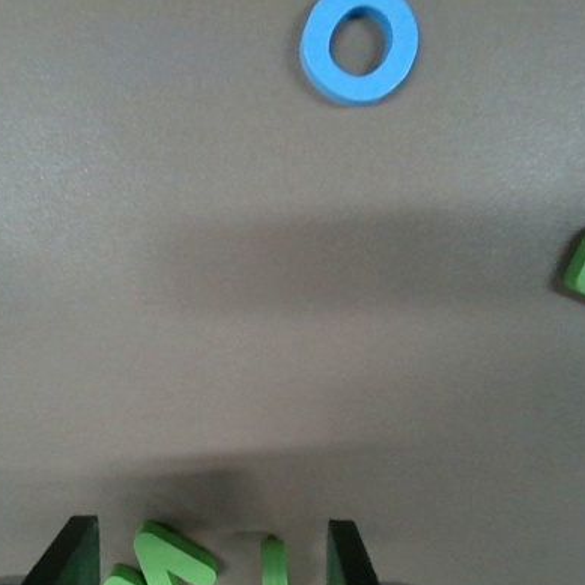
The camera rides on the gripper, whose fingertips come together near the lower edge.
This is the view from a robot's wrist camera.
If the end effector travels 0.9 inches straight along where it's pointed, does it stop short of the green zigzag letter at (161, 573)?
yes
